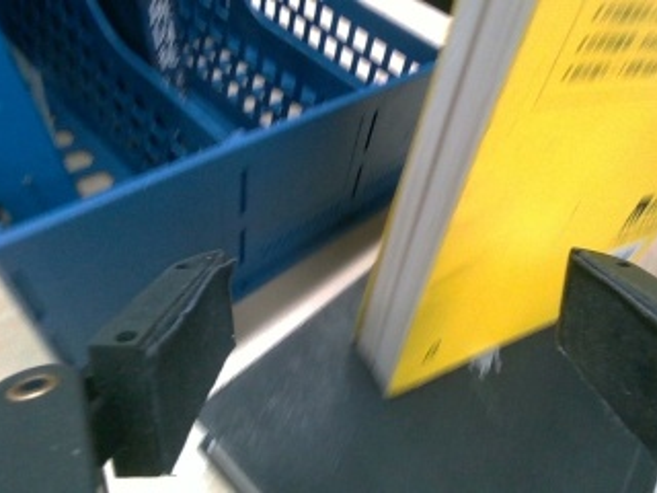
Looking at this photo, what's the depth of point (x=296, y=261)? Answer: Approx. 0.256 m.
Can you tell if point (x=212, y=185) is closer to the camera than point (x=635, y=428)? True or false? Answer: False.
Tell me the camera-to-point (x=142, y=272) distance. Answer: Approx. 0.174 m.
